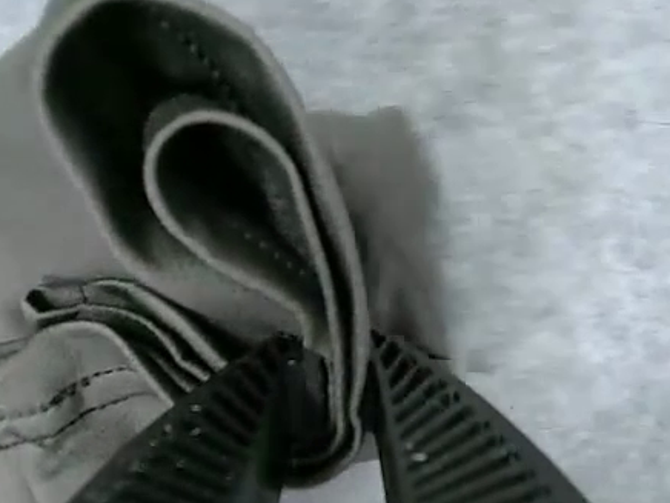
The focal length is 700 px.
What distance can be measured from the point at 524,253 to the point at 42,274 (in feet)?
0.512

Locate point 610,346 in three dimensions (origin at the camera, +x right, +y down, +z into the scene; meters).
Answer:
(0.099, 0.034, 0.250)

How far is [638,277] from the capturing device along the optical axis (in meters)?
0.254

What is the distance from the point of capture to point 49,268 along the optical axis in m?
0.195

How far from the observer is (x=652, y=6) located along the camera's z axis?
261 millimetres

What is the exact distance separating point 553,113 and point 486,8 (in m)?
0.045

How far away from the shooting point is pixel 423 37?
0.245 m

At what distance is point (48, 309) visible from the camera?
0.195 metres

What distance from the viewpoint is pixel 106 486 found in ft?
0.292

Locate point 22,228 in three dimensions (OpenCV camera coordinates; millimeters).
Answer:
(-85, -6, 195)

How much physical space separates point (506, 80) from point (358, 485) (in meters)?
0.149

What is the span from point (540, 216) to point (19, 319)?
0.171 metres

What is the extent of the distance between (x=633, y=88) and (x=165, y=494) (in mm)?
233

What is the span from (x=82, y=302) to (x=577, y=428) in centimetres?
16.9

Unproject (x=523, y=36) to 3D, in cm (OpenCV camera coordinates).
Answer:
(6.9, -7.8, 25.1)

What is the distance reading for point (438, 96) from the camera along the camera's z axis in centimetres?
24.4

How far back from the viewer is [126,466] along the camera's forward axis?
0.304ft

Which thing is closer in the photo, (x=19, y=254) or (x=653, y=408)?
(x=19, y=254)

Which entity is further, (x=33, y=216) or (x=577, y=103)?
(x=577, y=103)

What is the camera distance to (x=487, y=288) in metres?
0.243

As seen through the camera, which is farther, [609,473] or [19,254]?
[609,473]
